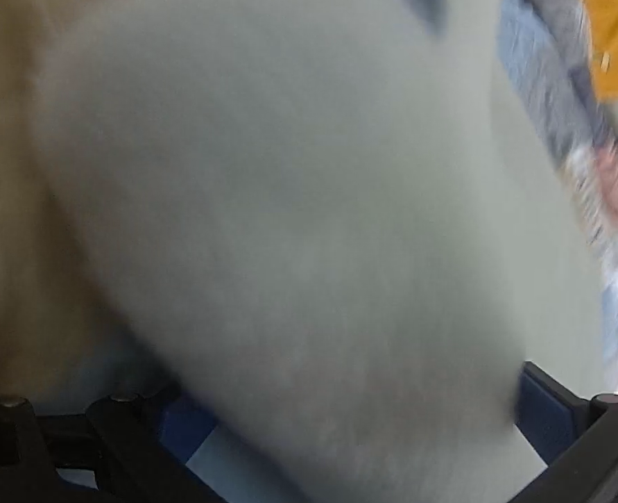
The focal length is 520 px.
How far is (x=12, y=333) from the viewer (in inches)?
4.12

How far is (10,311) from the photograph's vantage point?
0.342 feet

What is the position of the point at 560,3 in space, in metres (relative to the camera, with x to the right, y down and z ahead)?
(0.327, -0.333, 0.576)

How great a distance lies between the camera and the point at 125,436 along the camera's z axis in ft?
0.27

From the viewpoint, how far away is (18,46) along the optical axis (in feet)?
0.33

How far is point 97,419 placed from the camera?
88 millimetres

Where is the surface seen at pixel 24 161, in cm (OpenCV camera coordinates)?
(-6.6, -2.0, 10.5)

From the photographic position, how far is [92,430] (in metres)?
0.09

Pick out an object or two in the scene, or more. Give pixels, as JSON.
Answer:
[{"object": "pale grey-green soft fabric garment", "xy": [301, 174]}]

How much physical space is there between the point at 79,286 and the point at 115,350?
1.7 cm

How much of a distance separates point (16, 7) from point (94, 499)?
104mm

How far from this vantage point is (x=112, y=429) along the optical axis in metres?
0.09

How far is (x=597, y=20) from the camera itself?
2.450 ft
